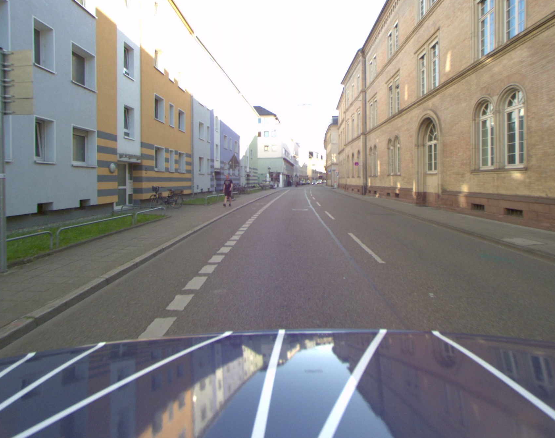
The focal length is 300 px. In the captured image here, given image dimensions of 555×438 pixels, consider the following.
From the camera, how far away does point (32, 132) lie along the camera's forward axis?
8.43m

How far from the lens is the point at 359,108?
29316 mm

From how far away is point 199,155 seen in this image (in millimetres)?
22733

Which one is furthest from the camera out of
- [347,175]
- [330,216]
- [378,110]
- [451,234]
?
[347,175]

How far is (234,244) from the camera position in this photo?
26.1ft

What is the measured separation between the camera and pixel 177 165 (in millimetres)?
18600

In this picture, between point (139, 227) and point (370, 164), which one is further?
point (370, 164)

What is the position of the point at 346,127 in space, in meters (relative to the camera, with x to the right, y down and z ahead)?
(8.76, -11.65, 36.55)

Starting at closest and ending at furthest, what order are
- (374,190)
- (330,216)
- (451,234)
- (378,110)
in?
1. (451,234)
2. (330,216)
3. (378,110)
4. (374,190)

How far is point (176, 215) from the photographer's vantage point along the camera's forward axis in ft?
43.6

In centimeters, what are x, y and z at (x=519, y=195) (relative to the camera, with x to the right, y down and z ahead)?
(760, -76, 926)

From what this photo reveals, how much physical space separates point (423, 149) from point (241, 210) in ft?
35.3

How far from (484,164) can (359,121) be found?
2054 centimetres

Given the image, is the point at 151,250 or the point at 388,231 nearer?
the point at 151,250

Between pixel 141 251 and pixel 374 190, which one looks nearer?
pixel 141 251

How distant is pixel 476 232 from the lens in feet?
30.6

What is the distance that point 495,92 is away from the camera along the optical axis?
32.4ft

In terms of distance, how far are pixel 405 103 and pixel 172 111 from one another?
47.7 feet

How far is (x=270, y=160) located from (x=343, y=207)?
47.1 meters

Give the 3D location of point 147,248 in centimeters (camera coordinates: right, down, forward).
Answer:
(-311, 67, 735)

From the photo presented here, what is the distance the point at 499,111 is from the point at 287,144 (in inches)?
2503

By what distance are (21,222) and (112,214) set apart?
340 cm

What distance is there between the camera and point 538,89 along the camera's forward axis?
8.14m
